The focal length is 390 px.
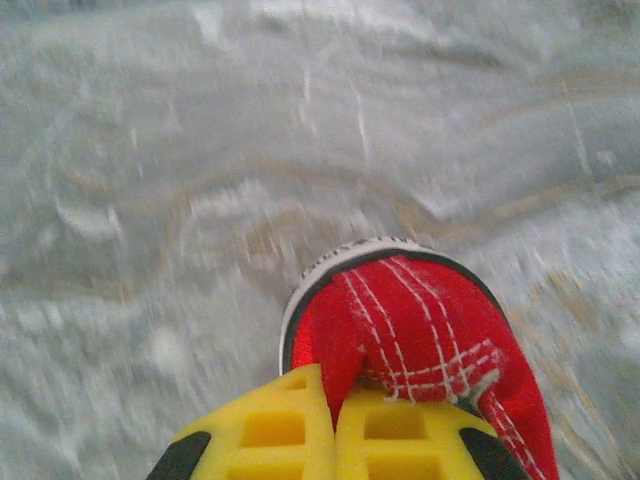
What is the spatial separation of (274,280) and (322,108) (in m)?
0.086

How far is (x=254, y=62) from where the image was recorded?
19.3 centimetres

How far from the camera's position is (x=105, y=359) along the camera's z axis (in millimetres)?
168

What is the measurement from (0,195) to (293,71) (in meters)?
0.149

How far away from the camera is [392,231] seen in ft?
0.591

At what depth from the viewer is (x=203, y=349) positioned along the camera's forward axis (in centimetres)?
17.0

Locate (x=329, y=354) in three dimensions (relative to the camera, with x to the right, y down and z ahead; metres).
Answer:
(0.001, 0.022, 0.077)

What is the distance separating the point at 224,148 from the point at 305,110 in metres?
0.043

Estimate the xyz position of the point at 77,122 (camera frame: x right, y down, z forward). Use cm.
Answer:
(-11.8, -5.7, 18.6)

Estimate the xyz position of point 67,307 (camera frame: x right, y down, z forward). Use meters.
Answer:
(-0.113, 0.029, 0.171)

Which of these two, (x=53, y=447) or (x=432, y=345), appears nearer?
(x=432, y=345)

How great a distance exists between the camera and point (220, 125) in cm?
18.7

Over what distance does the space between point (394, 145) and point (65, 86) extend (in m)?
0.162

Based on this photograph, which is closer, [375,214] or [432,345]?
[432,345]

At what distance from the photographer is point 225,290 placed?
174 millimetres

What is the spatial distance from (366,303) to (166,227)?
13.4 cm

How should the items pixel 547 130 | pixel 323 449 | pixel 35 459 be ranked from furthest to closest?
pixel 547 130 > pixel 35 459 > pixel 323 449

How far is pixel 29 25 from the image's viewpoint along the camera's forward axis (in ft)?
0.637

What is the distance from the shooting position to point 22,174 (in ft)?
0.593

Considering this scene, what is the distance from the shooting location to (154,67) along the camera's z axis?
0.192 m

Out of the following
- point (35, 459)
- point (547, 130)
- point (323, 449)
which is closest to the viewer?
point (323, 449)

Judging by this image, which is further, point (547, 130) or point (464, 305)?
point (547, 130)

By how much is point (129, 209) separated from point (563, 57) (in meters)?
0.227
